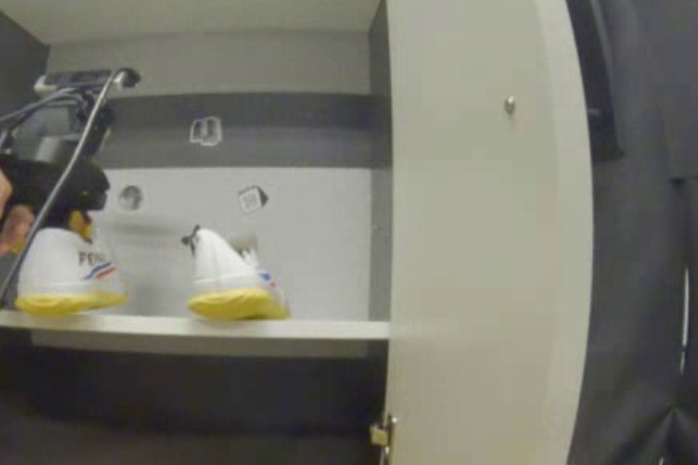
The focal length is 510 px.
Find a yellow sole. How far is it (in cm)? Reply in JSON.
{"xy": [227, 304], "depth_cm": 40.3}
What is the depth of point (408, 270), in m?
0.368
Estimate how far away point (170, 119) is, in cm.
68.6
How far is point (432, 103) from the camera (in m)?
0.303
